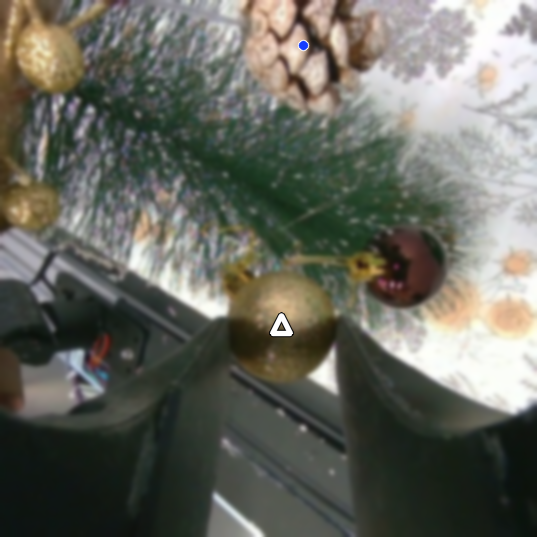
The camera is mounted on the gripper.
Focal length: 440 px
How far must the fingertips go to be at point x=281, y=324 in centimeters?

0.8 cm

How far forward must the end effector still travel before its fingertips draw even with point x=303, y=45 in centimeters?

3.4 cm

